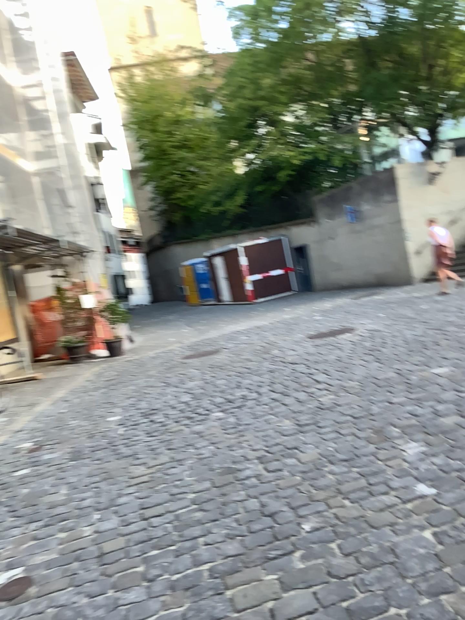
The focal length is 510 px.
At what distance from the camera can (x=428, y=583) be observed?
188 cm

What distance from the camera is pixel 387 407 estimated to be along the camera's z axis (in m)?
3.83

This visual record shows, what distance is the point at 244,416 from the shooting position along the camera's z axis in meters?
4.38

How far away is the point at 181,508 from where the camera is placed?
294cm

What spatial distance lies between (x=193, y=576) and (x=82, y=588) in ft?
1.82

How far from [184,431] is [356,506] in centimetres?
207

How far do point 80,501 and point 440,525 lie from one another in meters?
2.24

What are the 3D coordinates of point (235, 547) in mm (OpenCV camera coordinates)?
(17, 1145, 2412)

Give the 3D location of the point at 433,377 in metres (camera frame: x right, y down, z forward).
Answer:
(1.67, 0.62, 4.24)

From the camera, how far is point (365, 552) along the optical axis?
84.6 inches

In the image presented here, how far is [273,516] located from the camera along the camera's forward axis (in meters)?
2.61

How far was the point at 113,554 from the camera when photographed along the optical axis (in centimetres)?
261

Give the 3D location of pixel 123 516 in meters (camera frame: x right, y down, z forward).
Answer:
(-0.63, 1.24, 3.01)

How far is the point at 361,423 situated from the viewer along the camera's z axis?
3.61 meters

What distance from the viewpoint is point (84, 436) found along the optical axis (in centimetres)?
483
